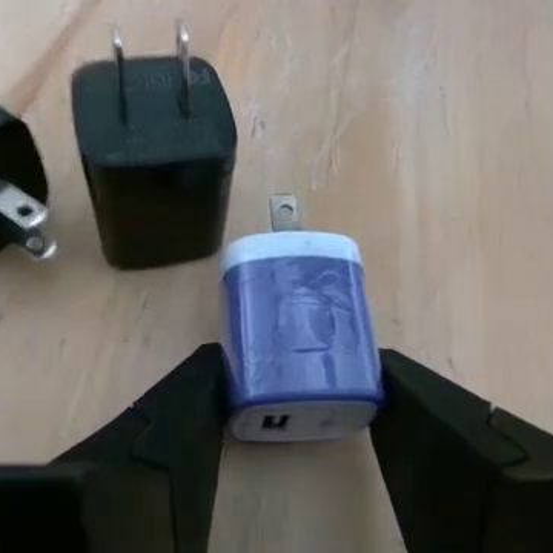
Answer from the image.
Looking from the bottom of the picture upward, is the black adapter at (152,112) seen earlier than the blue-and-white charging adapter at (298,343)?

No

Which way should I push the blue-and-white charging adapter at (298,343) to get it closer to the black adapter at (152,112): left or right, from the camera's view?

Left

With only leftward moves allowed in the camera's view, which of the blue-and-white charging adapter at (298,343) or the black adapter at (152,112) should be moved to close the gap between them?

The blue-and-white charging adapter

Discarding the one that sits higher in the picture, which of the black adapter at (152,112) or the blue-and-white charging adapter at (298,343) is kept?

The blue-and-white charging adapter

